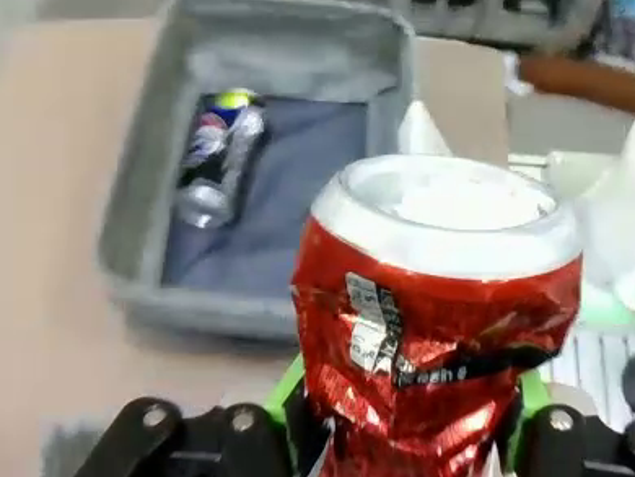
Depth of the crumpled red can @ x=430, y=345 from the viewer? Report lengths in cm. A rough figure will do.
Roughly 10 centimetres.

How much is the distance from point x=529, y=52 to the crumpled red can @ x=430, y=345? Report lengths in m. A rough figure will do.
Roughly 1.87 metres.

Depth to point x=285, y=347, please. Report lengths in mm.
Roughly 454 millimetres.

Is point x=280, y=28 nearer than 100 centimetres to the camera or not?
Yes.

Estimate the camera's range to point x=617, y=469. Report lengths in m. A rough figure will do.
Roughly 0.09 metres.

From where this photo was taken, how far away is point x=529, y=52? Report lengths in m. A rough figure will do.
Roughly 1.74 metres.

